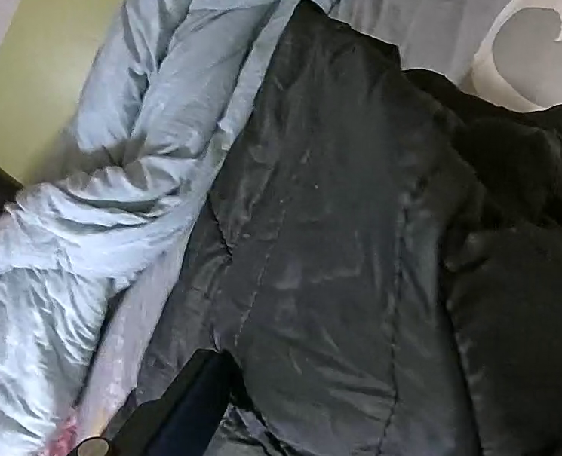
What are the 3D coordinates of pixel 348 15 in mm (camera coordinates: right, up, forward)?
(69, 249, 501)

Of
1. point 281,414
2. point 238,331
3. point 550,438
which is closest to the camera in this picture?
point 550,438

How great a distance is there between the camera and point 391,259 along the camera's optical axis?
0.093 metres

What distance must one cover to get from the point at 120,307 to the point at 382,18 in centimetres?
69.4

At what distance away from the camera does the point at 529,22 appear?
0.660ft

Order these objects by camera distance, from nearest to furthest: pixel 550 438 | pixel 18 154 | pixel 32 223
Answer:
pixel 550 438 < pixel 32 223 < pixel 18 154

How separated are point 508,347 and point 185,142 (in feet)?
1.927

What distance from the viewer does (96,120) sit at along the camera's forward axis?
683 mm

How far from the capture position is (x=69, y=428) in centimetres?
83.5

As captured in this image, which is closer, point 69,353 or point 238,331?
point 238,331

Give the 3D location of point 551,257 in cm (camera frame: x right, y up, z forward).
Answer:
(5.4, -0.6, 8.3)

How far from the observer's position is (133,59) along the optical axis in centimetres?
61.7

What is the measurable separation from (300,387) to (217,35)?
0.586 metres

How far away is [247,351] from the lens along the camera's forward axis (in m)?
0.124

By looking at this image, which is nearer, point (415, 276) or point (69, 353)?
point (415, 276)

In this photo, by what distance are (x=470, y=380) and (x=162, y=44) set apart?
64.1 cm

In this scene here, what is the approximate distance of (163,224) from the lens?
631mm

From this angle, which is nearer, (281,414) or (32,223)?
(281,414)

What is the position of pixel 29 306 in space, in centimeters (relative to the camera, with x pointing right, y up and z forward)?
(-48.5, -14.1, 78.0)

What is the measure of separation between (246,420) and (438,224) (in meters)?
0.073

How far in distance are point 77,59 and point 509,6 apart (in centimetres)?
96.7

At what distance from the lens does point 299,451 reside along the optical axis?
103 millimetres

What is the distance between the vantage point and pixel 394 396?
0.086 meters
